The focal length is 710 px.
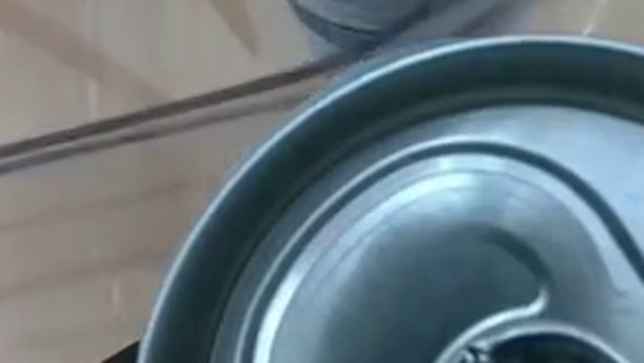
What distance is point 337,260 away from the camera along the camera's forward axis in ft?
0.251

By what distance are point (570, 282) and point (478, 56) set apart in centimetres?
2.6

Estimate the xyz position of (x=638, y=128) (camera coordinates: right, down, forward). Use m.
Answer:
(0.034, -0.006, 0.073)

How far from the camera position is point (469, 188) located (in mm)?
75

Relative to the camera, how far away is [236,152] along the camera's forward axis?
0.700 ft

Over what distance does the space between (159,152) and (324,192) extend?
5.79 inches

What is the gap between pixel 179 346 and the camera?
0.244 feet

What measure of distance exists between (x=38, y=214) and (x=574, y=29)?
167mm

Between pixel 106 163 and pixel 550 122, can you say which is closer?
pixel 550 122

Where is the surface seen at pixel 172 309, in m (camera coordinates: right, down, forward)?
(-0.015, 0.013, 0.074)

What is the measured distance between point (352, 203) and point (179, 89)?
15.2cm

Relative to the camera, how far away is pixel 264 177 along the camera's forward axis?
0.248 feet

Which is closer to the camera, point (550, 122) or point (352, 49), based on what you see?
point (550, 122)

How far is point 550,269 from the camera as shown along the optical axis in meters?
0.072

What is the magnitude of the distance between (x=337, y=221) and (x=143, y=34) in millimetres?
165

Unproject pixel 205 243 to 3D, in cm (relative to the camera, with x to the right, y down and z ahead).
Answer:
(-1.2, 0.6, 7.5)

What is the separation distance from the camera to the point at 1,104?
228 millimetres

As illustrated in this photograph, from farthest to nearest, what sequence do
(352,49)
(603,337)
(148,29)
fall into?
(148,29) → (352,49) → (603,337)

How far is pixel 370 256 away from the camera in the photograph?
0.249 ft

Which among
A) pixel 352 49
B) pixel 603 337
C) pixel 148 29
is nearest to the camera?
pixel 603 337

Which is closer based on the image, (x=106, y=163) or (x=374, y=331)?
(x=374, y=331)

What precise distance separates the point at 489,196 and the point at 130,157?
6.35 inches

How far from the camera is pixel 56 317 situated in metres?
0.212
